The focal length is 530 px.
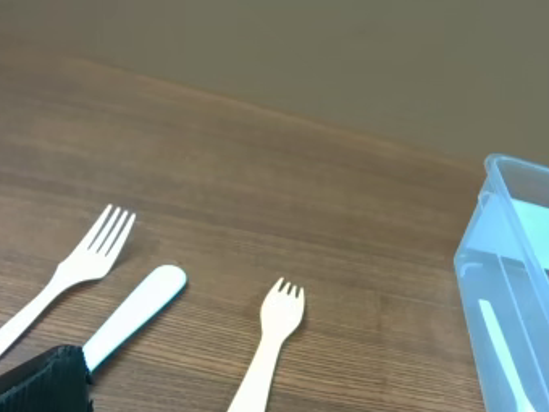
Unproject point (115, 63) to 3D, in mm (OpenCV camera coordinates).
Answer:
(-179, -163, 619)

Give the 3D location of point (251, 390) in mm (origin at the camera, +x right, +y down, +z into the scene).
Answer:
(-12, 100, 294)

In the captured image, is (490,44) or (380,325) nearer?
(380,325)

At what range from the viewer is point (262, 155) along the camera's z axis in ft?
1.702

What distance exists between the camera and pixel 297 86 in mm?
604

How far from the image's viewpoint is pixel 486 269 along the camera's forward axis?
37.7 cm

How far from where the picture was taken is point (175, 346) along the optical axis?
0.311 metres

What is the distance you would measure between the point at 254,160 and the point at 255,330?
0.213 meters

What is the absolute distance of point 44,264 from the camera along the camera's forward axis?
34.4 centimetres

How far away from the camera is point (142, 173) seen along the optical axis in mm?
449

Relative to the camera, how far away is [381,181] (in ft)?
1.747

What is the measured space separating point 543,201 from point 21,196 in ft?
1.300

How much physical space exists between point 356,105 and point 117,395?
428 mm

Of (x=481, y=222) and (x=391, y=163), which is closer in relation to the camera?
(x=481, y=222)

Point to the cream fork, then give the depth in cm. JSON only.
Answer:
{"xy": [255, 377], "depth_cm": 30.2}

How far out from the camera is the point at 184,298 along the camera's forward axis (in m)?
0.345

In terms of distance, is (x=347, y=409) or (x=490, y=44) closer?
(x=347, y=409)

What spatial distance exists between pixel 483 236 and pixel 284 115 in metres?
0.299
